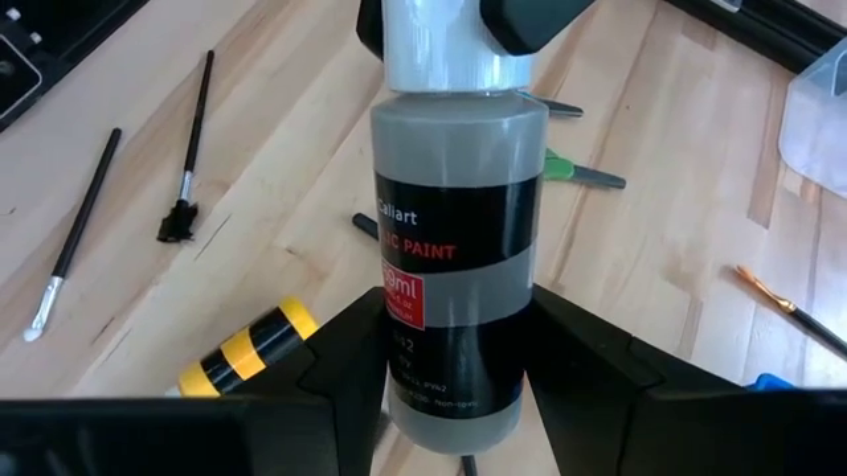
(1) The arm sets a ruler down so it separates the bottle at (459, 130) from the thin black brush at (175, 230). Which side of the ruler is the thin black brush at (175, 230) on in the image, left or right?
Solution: Left.
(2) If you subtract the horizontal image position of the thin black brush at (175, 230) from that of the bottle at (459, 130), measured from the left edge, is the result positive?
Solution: Yes.
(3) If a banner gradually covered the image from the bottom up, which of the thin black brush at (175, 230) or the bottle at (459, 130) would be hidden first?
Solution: The thin black brush.
